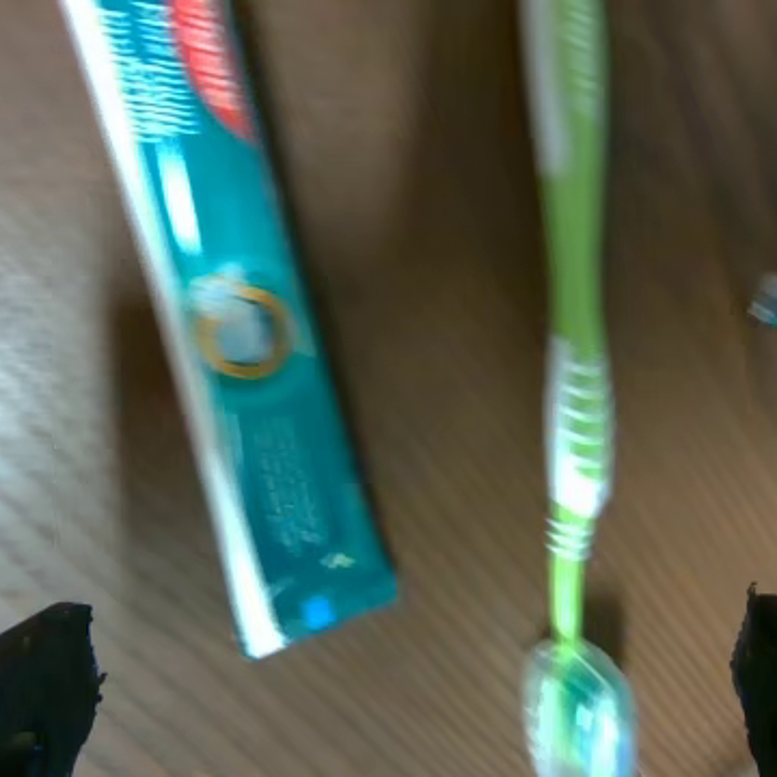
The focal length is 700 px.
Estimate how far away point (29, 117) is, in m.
0.114
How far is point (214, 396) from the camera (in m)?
0.117
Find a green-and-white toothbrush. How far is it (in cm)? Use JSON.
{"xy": [581, 715], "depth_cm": 15.2}
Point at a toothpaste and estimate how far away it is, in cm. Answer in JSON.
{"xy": [303, 560], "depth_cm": 13.5}
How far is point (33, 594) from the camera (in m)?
0.132
